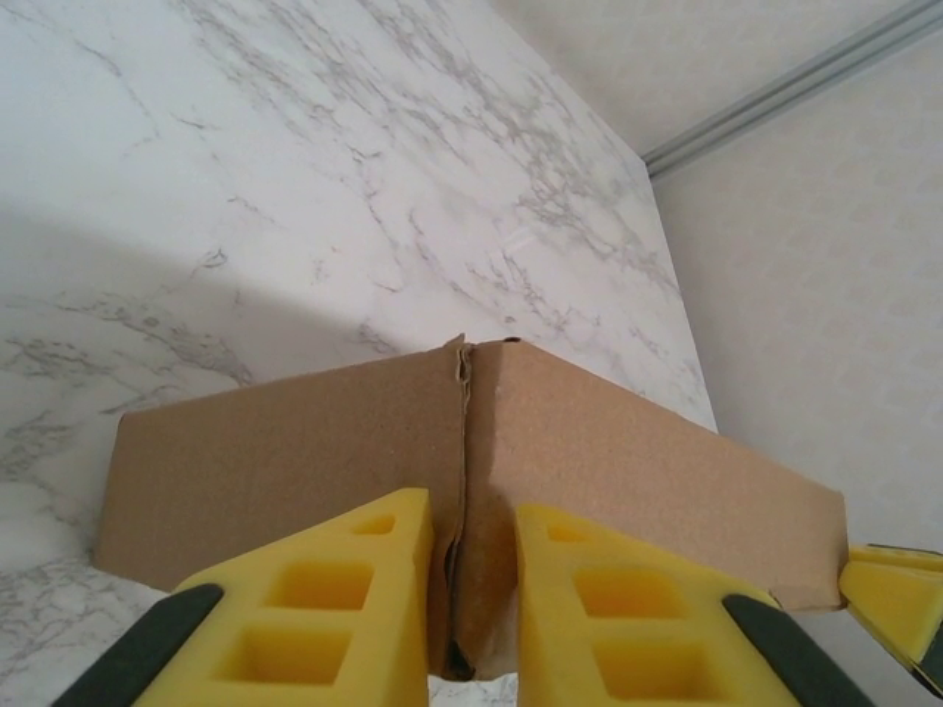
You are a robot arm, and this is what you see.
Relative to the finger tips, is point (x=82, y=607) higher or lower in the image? lower
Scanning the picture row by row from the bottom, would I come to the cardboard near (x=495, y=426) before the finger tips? no
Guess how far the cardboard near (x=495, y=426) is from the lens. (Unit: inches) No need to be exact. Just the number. 4
